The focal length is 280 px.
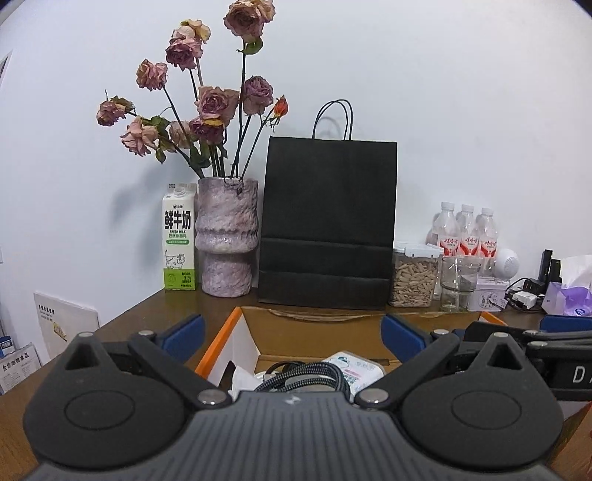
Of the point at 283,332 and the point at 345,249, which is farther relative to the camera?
the point at 345,249

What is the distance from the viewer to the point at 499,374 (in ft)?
0.18

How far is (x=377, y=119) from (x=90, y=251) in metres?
0.89

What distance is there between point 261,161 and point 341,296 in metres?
0.34

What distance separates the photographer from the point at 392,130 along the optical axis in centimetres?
57.6

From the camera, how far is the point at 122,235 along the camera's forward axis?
2.204 feet

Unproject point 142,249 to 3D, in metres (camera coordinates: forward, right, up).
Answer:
(0.671, -0.410, -0.005)

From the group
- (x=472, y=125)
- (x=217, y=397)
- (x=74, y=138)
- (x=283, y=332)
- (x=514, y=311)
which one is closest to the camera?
(x=217, y=397)

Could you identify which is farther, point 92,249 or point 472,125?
point 92,249

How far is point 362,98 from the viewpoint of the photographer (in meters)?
0.57

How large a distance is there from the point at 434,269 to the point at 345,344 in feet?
0.99

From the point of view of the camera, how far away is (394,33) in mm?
526

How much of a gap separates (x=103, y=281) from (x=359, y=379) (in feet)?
2.63

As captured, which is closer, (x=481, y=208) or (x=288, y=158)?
(x=288, y=158)

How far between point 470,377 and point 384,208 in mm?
465

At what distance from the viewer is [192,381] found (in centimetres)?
6.5

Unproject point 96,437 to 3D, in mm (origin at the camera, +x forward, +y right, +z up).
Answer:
(35, -40, -39)

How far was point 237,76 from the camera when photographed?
1.912 ft

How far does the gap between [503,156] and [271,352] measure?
2.400 ft

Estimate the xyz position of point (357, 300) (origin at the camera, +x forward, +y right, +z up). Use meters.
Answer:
(0.518, 0.124, -0.102)

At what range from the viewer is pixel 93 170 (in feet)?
2.14

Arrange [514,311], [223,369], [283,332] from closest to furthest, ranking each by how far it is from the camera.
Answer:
1. [223,369]
2. [283,332]
3. [514,311]

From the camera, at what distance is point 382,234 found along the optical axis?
0.50 metres
